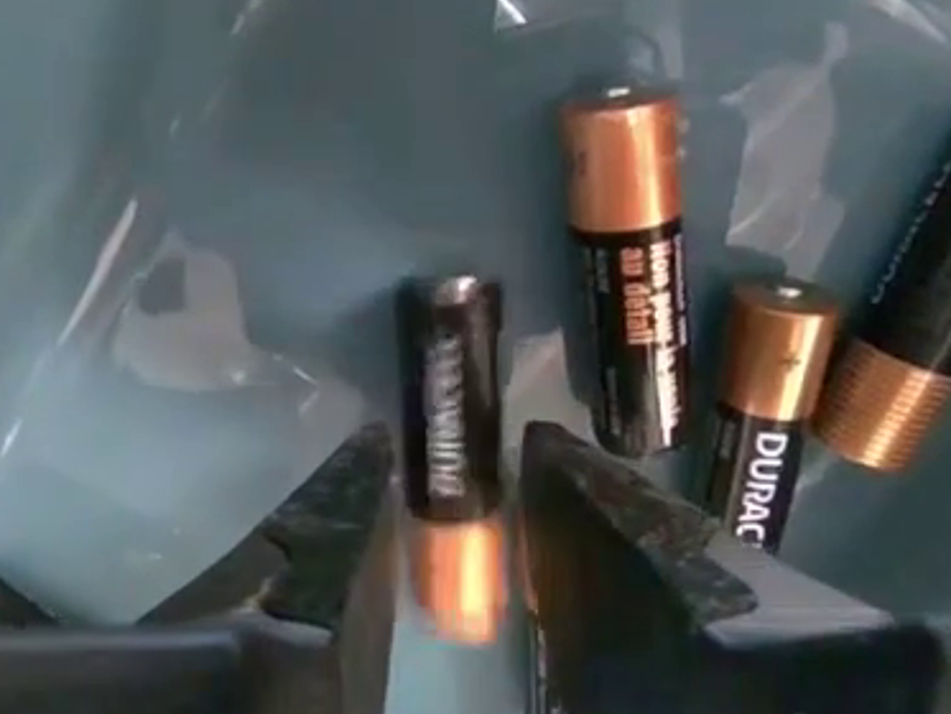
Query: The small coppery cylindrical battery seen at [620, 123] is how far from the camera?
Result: Approximately 10 cm.
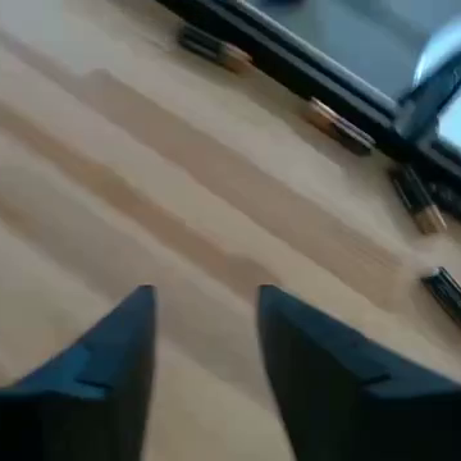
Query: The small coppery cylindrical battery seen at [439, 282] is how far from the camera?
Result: Approximately 25 cm.
